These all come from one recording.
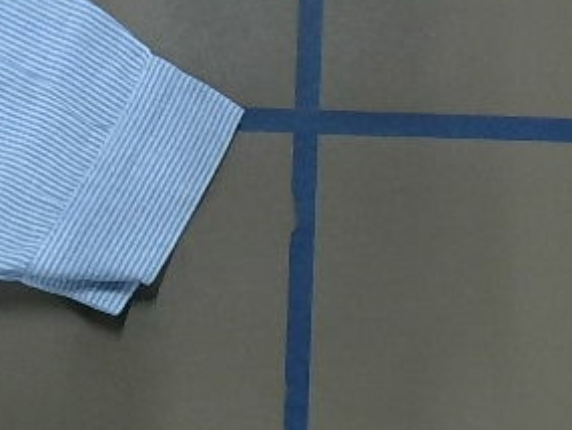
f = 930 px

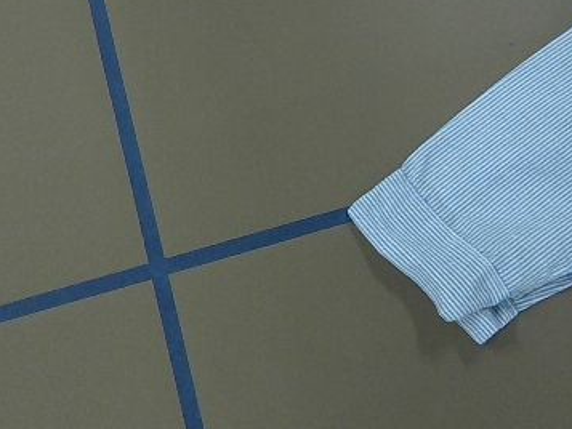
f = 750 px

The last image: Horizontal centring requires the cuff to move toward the left.
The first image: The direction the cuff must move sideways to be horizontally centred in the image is right.
